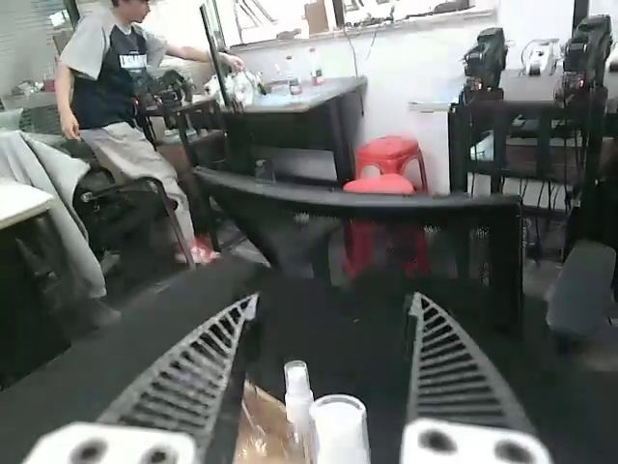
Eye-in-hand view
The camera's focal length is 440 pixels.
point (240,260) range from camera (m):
0.79
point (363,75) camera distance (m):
2.28
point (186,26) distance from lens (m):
2.70
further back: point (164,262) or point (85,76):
point (164,262)
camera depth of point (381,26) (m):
2.11
